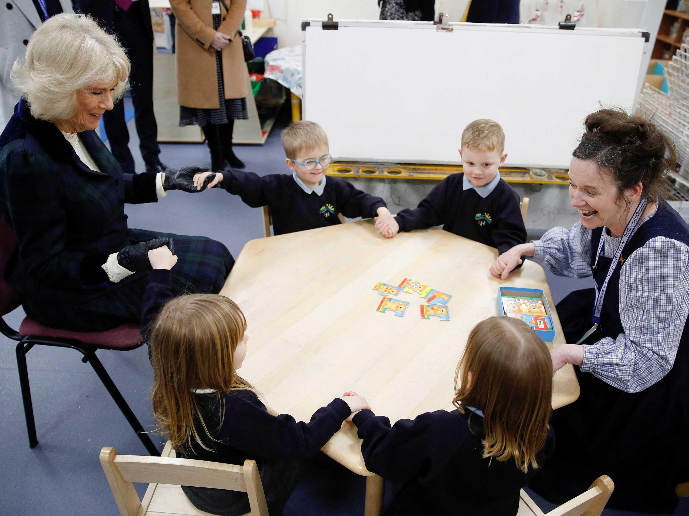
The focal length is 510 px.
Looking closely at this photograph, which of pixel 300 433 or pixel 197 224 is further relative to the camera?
pixel 197 224

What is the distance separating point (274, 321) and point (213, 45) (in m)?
2.74

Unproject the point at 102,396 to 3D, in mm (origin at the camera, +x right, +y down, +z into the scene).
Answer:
(-1031, 590, 2193)

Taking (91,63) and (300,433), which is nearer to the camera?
(300,433)

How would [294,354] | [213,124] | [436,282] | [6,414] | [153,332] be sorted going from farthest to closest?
1. [213,124]
2. [6,414]
3. [436,282]
4. [294,354]
5. [153,332]

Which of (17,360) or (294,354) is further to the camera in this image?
(17,360)

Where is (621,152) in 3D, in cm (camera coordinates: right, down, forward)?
(76, -29, 139)

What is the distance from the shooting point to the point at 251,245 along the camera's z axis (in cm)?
192

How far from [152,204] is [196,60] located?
3.49 ft

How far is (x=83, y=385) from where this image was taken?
2242 millimetres

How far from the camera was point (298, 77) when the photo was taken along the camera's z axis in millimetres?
4648

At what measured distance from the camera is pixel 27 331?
5.56ft

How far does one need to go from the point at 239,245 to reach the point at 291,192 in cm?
114

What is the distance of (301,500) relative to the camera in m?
1.77

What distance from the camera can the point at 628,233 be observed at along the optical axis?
1.48 metres

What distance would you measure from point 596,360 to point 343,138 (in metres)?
2.00

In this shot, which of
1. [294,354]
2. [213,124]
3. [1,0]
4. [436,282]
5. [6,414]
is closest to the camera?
[294,354]

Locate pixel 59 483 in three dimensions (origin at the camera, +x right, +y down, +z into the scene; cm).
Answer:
(-102, 81, 184)

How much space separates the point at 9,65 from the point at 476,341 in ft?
10.1

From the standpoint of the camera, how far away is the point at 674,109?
299 centimetres

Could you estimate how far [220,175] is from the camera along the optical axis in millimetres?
2093

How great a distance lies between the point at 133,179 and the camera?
214cm

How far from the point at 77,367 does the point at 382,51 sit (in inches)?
88.2
